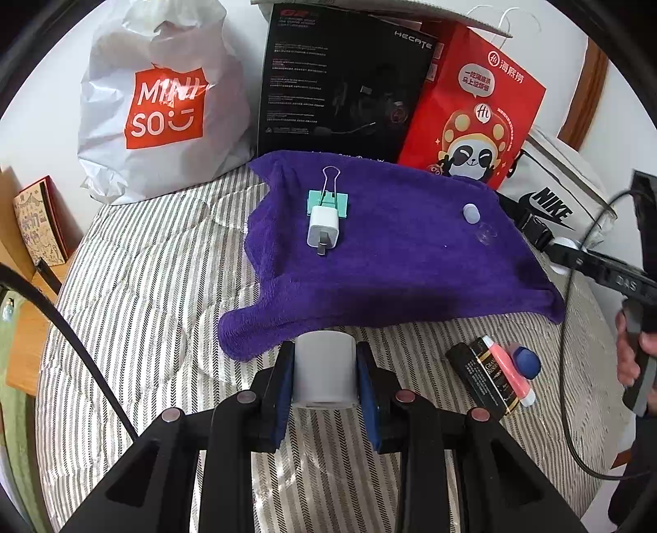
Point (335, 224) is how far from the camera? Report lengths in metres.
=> 0.215 m
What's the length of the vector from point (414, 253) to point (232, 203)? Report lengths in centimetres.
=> 20.7 cm
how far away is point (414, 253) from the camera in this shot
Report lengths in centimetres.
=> 24.9 cm
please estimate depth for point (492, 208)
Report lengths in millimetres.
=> 315 mm
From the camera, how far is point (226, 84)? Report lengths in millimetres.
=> 174 mm
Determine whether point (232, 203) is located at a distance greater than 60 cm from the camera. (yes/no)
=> No
